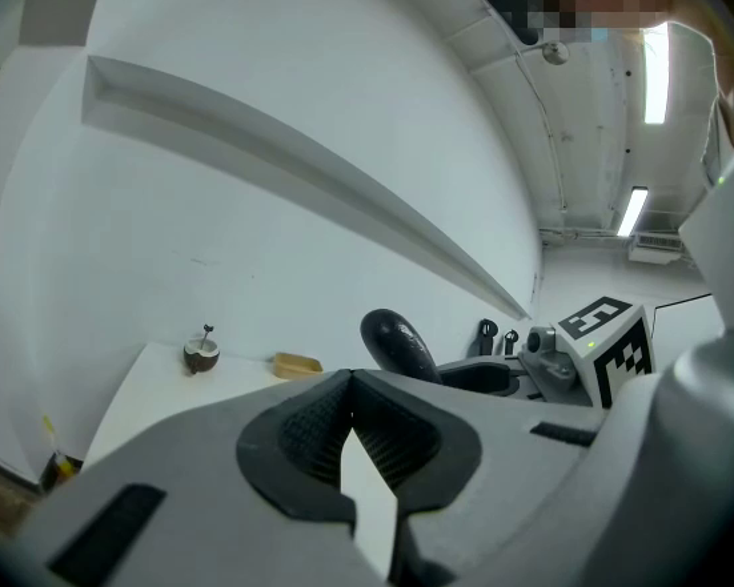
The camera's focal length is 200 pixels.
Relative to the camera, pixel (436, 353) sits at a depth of 143.7 centimeters.
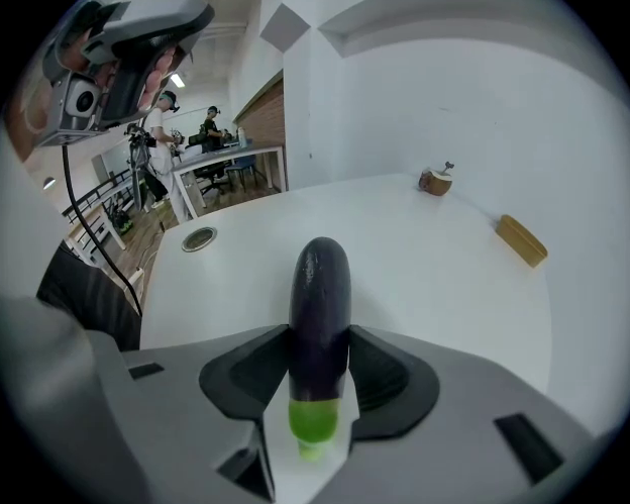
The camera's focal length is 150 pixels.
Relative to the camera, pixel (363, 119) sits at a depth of 60.3 centimeters.
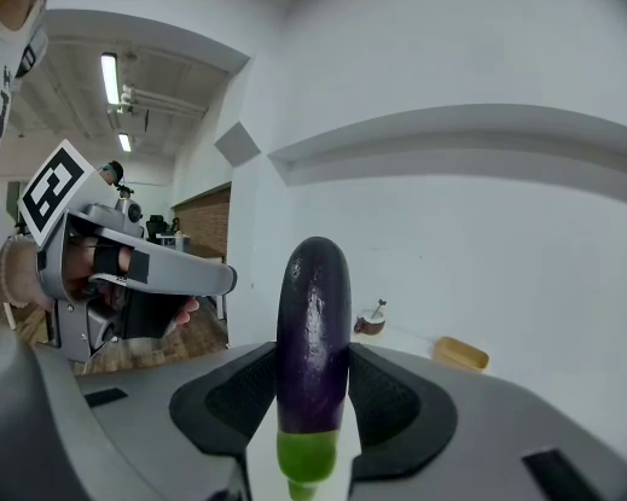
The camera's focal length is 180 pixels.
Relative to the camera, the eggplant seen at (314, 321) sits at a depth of 9.5 centimeters.
